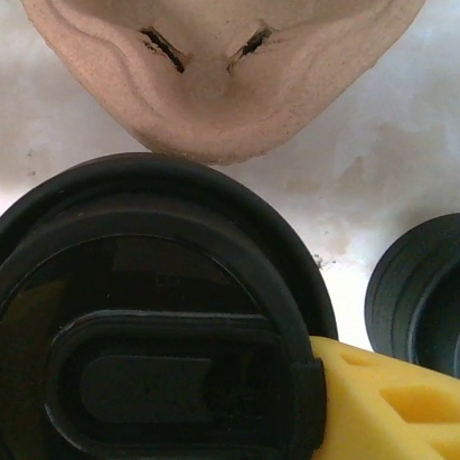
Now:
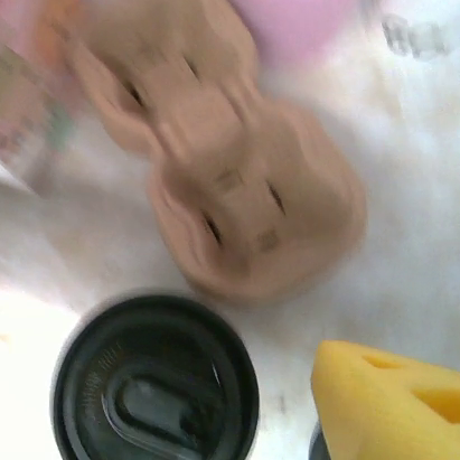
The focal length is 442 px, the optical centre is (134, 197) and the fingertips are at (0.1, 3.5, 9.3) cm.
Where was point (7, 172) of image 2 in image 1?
out of view
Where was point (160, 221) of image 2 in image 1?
[68, 57]
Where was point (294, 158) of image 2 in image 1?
out of view
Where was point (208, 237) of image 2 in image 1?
[158, 62]
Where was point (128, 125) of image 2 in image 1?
out of view
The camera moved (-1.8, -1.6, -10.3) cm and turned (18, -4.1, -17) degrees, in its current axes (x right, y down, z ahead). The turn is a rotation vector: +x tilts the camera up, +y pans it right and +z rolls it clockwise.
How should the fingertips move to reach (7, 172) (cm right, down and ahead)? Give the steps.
In image 1: out of view, so can't triangulate
Estimated depth ≈ 28.3 cm
Right of the camera = (x − centre x) × depth / focal length = (7 − 134) × 28.3 / 442 = -8.1 cm
Down from the camera = (y − centre y) × depth / focal length = (172 − 197) × 28.3 / 442 = -1.6 cm
From the fingertips = (right, down, depth) − fingertips = (-8.1, -1.6, 28.3) − (0.1, 3.5, 9.3) = (-8.2, -5.1, 19.0) cm
Would closing now pinch that exact spot? no
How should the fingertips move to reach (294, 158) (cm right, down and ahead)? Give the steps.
In image 1: out of view, so can't triangulate
Estimated depth ≈ 24.8 cm
Right of the camera = (x − centre x) × depth / focal length = (294 − 134) × 24.8 / 442 = 9.0 cm
Down from the camera = (y − centre y) × depth / focal length = (158 − 197) × 24.8 / 442 = -2.2 cm
From the fingertips = (right, down, depth) − fingertips = (9.0, -2.2, 24.8) − (0.1, 3.5, 9.3) = (8.9, -5.7, 15.5) cm
Would closing now pinch that exact spot? no
